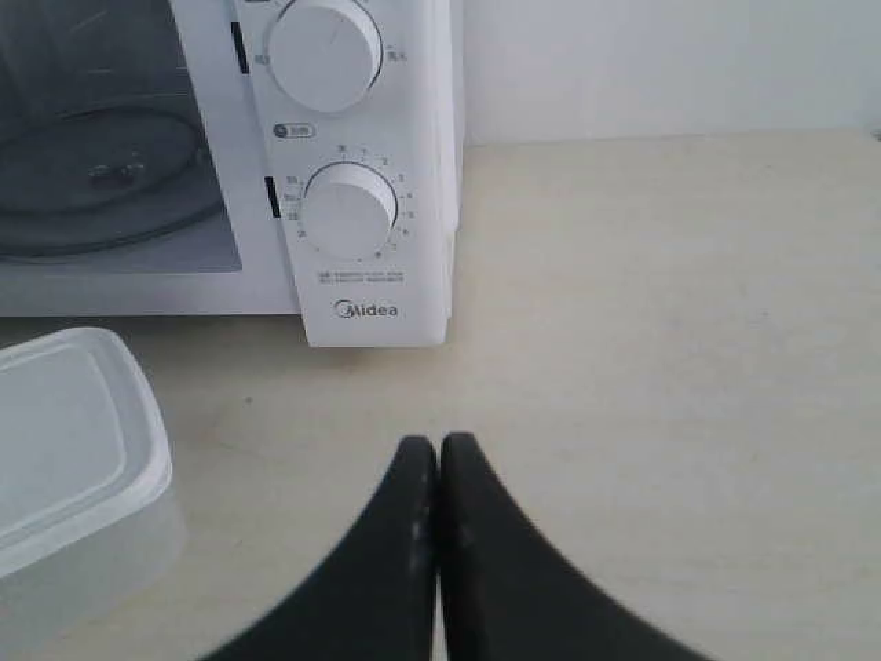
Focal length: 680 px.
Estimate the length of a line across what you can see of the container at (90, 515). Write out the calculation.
True size ≈ 13.5 cm
Opposite edges: (92, 329), (92, 614)
Size in pixels = 614 - 329 = 285 px
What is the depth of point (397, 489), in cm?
9.5
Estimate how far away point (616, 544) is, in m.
0.302
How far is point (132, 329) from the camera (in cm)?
45.5
